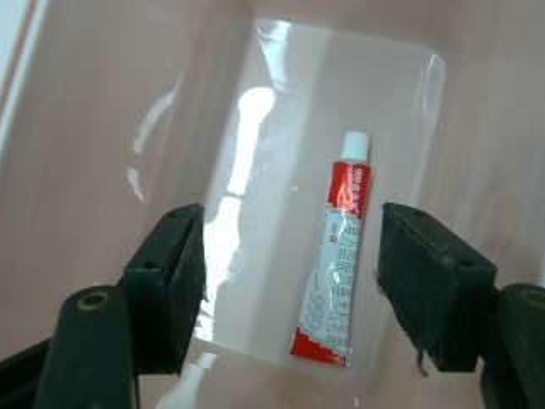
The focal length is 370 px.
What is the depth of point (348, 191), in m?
0.213
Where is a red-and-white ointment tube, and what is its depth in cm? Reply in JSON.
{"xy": [321, 345], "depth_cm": 20.9}
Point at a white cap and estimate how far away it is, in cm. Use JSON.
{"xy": [355, 149], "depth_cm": 21.6}
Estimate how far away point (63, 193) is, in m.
0.148
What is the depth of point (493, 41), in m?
0.167
